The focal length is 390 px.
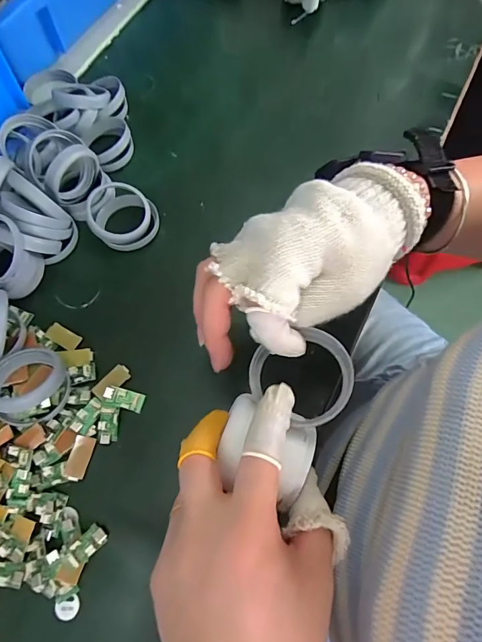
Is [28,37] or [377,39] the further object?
[377,39]

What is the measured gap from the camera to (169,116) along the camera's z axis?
1.485 ft

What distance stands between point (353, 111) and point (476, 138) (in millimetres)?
436

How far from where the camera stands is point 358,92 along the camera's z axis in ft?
1.49

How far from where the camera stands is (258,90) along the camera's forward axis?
459 mm

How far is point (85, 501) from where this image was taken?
0.29m

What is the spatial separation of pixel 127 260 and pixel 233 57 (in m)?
0.29

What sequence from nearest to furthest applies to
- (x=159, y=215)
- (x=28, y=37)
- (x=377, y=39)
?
1. (x=159, y=215)
2. (x=28, y=37)
3. (x=377, y=39)

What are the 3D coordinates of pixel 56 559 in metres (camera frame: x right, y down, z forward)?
(-0.132, 0.171, 0.280)

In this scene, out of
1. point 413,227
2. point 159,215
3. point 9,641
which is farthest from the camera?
point 159,215

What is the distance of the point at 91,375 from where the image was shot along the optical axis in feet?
1.09

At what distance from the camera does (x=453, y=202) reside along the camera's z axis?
0.820 ft

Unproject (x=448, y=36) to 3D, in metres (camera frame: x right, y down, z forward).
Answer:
(0.246, -0.338, 0.473)

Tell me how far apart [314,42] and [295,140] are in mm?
158

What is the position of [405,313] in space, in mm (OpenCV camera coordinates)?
(221, -10, 531)

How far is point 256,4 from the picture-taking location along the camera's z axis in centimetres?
52.4

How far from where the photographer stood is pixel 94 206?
1.266ft

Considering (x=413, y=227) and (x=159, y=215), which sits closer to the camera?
(x=413, y=227)

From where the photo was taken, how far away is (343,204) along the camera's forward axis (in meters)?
0.22

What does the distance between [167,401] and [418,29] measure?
535mm

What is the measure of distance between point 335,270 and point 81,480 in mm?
241

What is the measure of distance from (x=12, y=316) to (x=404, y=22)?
0.57 m
